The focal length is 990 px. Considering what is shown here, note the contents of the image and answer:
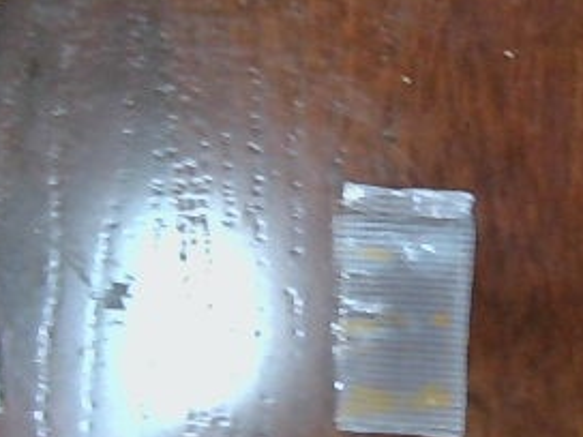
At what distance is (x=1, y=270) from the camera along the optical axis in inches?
9.93

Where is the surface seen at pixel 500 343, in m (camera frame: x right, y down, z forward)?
(0.050, 0.030, 0.234)

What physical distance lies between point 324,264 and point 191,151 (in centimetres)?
4.1

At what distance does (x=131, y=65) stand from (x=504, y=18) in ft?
0.290

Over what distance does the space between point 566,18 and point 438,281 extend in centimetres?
6.9

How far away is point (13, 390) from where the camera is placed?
0.835 ft

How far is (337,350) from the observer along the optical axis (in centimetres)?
24.1

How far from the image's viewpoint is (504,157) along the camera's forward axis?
23.1 cm

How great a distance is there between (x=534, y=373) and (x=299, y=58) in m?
0.094

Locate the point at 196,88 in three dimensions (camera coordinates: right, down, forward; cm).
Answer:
(-2.2, -3.0, 24.2)

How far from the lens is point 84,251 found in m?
0.249

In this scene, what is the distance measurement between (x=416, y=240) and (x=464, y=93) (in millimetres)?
37

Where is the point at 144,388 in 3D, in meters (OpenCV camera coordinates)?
(-0.035, 0.042, 0.249)

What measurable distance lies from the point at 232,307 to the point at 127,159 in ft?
0.141

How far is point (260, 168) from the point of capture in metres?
0.241

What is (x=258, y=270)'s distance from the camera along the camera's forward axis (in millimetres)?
243

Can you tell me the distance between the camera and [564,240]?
0.230 m

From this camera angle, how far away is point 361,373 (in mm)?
240
